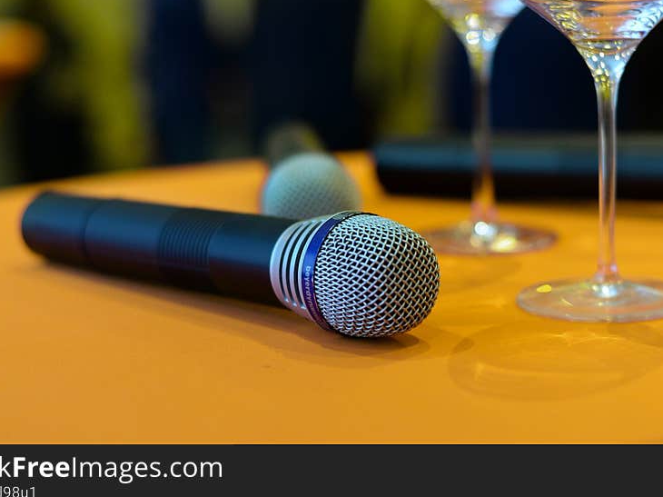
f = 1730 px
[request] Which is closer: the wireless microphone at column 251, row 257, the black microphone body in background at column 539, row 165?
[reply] The wireless microphone
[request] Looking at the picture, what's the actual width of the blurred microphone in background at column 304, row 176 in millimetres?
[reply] 50 mm
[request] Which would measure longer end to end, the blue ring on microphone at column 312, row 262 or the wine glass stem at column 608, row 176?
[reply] The wine glass stem
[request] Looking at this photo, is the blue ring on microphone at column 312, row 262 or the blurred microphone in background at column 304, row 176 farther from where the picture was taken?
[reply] The blurred microphone in background
